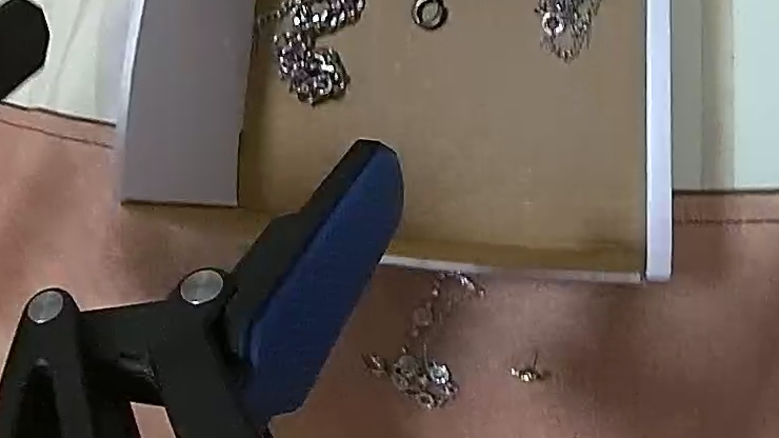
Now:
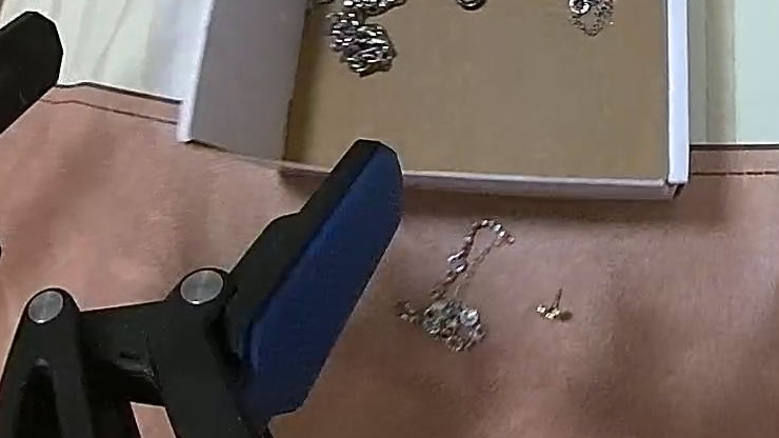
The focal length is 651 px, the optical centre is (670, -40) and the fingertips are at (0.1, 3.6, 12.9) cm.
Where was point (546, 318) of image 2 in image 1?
[521, 379]
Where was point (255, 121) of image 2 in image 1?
[199, 158]
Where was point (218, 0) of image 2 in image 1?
[143, 34]
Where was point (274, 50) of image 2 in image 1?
[217, 76]
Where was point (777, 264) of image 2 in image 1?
[778, 321]
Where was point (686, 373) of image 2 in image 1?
[677, 431]
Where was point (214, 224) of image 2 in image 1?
[178, 259]
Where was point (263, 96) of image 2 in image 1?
[208, 128]
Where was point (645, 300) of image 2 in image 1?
[629, 359]
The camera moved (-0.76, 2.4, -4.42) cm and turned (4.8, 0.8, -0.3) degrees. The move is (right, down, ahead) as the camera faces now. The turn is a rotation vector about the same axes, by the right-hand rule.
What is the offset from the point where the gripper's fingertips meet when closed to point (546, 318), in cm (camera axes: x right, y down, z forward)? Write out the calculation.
Same point in image 1: (521, 379)
Lens distortion: too large to triangulate
Depth by eye ≈ 22.6 cm
Right of the camera ≈ -4.9 cm
Down from the camera ≈ 14.2 cm
Offset = (right, down, depth) - fingertips = (-4.9, 14.2, 22.6) - (0.1, 3.6, 12.9) = (-5.0, 10.6, 9.7) cm
Between the fingers? no
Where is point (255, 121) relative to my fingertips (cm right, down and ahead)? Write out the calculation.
Same point in image 1: (199, 158)
Lens distortion: too large to triangulate
Depth by eye ≈ 22.7 cm
Right of the camera ≈ -17.4 cm
Down from the camera ≈ 6.8 cm
Offset = (right, down, depth) - fingertips = (-17.4, 6.8, 22.7) - (0.1, 3.6, 12.9) = (-17.5, 3.2, 9.8) cm
Between the fingers? no
